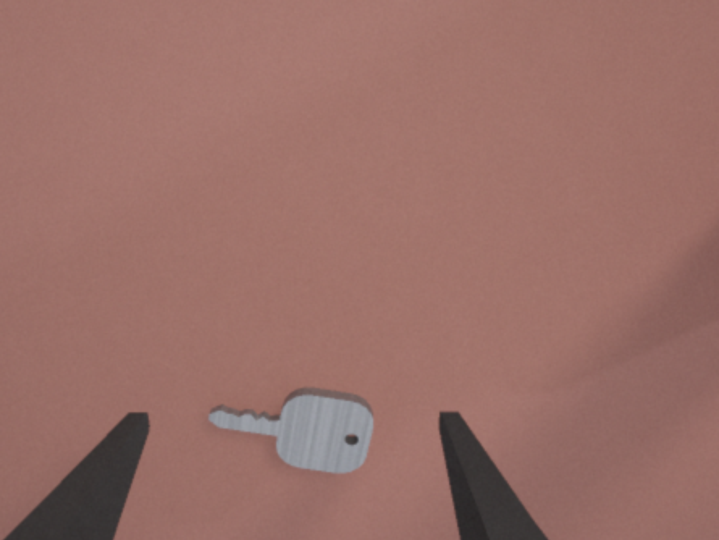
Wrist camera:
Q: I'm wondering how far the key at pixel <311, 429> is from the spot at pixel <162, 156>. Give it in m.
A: Approximately 0.082 m.
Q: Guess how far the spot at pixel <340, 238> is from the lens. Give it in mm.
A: Approximately 142 mm.
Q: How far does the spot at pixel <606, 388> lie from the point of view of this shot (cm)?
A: Approximately 16.2 cm.
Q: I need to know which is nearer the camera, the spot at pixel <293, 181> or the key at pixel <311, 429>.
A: The spot at pixel <293, 181>.
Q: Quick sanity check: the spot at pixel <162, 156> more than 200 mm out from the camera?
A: No.
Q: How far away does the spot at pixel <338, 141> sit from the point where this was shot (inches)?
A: Approximately 5.2 in.
